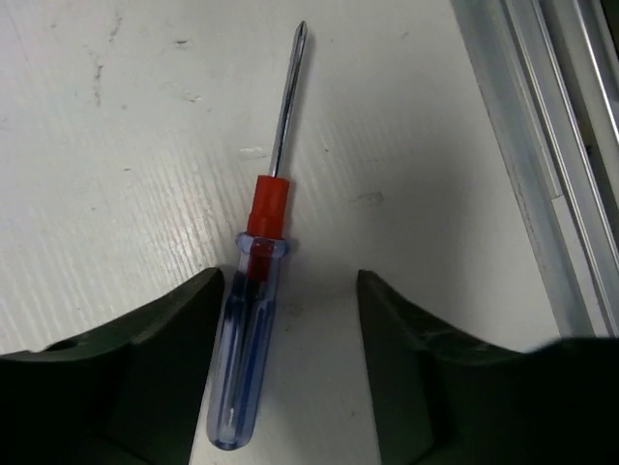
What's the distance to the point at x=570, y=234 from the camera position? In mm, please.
Around 154 millimeters.

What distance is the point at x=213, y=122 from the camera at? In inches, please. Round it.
The camera is 6 inches from the point at x=213, y=122.

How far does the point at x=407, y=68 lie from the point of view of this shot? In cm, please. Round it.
15 centimeters from the camera.

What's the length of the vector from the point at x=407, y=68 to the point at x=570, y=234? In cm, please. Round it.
Close to 9 centimeters.

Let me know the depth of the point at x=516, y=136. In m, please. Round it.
The depth is 0.15 meters.

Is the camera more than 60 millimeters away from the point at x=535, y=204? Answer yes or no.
Yes

